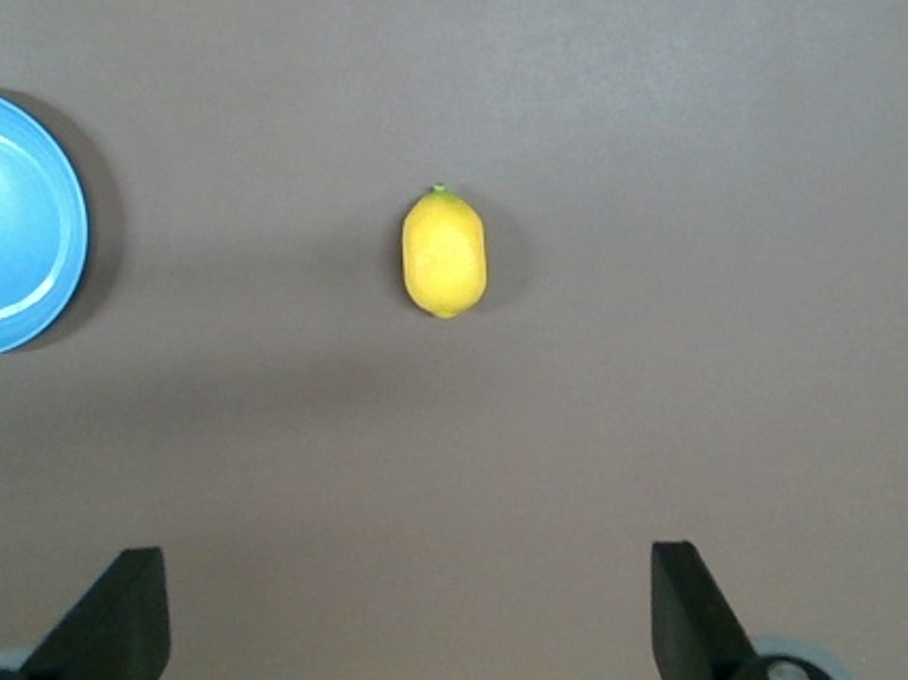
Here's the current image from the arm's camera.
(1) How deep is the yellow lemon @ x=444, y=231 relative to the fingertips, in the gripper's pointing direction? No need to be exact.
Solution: 0.40 meters.
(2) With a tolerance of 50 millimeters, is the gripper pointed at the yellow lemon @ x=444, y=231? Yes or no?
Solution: Yes.
